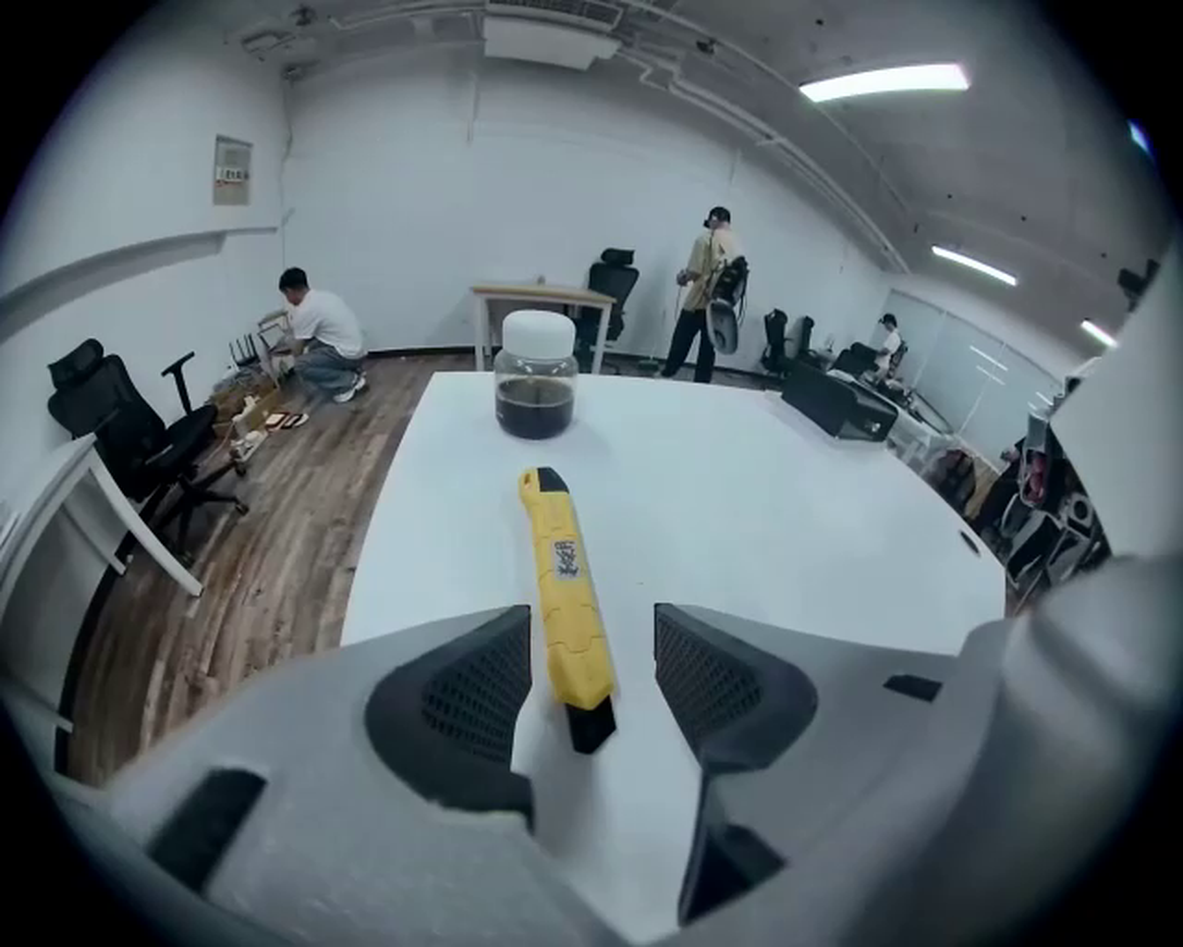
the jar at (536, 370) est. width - 6.7 cm
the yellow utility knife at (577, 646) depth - 11.2 cm
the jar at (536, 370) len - 10.7 cm
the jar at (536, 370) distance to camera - 21.5 cm
